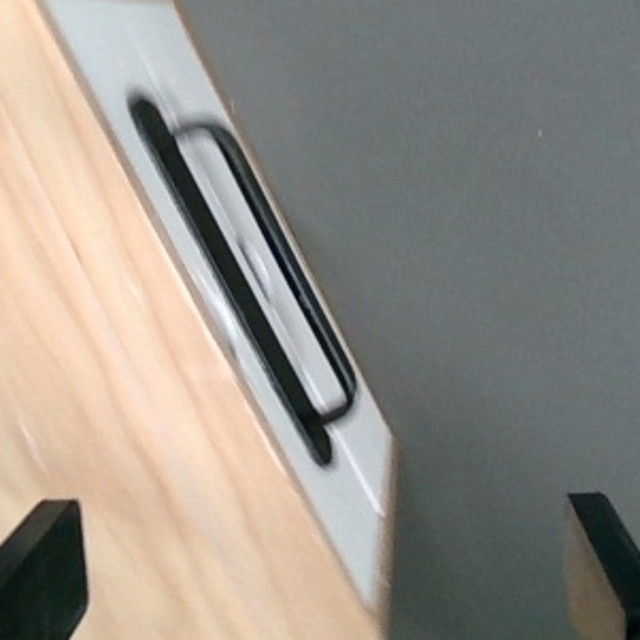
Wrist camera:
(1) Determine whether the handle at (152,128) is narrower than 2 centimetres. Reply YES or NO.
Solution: NO
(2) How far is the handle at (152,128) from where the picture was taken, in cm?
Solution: 38.2 centimetres
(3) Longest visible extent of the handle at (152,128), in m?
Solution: 0.168 metres
